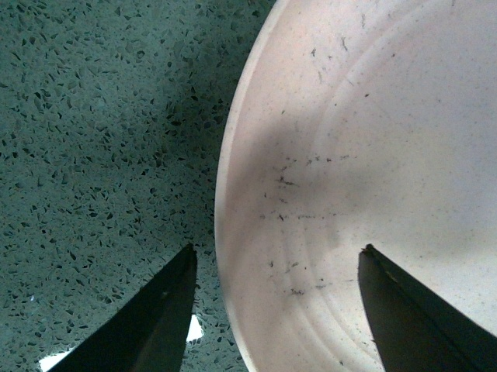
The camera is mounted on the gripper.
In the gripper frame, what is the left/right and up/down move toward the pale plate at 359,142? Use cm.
right: 3.1, up: 2.9
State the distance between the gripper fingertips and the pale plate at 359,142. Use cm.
5.0
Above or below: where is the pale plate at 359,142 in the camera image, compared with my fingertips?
above
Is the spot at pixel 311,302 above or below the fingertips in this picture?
below
